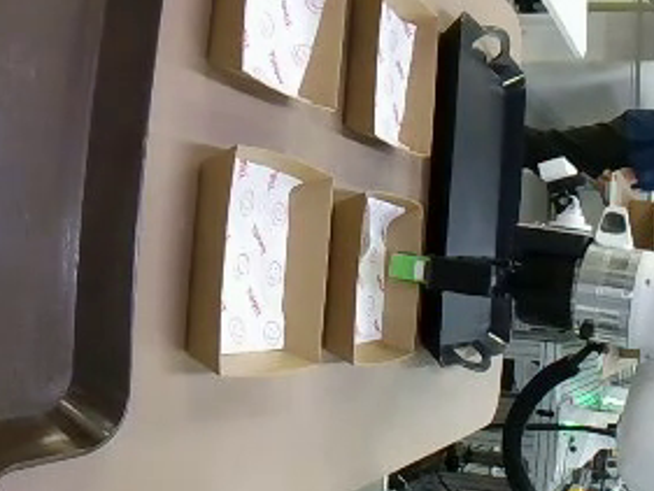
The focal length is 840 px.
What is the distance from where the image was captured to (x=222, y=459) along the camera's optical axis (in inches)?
22.43

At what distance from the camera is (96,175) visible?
17.31 inches

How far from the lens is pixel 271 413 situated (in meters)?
0.63

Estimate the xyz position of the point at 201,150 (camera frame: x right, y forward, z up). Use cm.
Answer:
(-8.1, 54.0, 6.2)

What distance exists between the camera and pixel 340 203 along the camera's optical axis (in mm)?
698

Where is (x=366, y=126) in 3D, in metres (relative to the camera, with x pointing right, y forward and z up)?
(0.032, 0.709, 0.101)

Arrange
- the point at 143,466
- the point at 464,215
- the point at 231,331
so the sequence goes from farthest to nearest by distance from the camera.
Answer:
the point at 464,215, the point at 231,331, the point at 143,466

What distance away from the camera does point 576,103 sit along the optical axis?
4100 mm

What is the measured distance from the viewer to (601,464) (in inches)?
112.77

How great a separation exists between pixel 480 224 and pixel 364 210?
35.6 cm

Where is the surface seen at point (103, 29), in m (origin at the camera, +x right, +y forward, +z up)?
(-0.123, 0.443, 0.119)

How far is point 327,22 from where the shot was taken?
2.098 feet

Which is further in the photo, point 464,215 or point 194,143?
point 464,215

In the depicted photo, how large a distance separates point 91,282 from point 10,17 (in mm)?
144

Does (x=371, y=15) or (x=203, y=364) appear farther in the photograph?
(x=371, y=15)

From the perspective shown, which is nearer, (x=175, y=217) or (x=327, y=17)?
(x=175, y=217)

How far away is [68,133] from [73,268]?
0.07 metres

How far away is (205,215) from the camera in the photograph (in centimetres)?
53.9

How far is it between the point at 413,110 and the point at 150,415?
1.467 feet

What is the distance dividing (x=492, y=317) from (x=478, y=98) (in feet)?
0.91

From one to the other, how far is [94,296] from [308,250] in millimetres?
224

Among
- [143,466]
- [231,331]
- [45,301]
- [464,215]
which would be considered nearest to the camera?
[45,301]

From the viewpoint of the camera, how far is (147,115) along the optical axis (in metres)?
0.44
